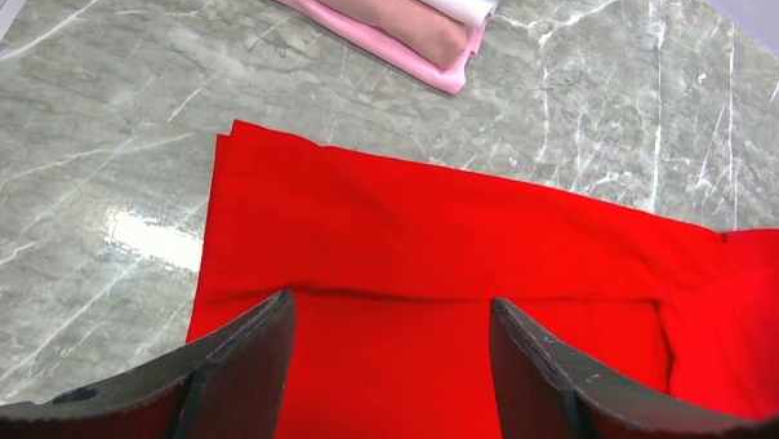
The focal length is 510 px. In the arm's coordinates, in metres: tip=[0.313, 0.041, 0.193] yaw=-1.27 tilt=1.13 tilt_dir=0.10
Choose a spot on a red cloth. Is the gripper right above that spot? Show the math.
Red cloth: at (394, 251)
Where the gripper would land: (288, 329)
Error right in the image ≈ 0.067 m
Error up in the image ≈ 0.054 m
Image right, in the arm's axes = (cos(yaw), sin(yaw)) = (cos(-1.27), sin(-1.27)) = (0.296, -0.955)
Image up, in the arm's axes = (-sin(yaw), cos(yaw)) = (0.955, 0.296)
Move = error right × image right + error up × image up = 0.067 × (0.296, -0.955) + 0.054 × (0.955, 0.296) = (0.071, -0.048) m
New position = tip + move = (0.313, 0.041) + (0.071, -0.048) = (0.384, -0.007) m
Length of the move = √(0.071² + (-0.048)²) = 0.086 m
Lined up (within 0.02 m)? 0.086 ≥ 0.02, so no
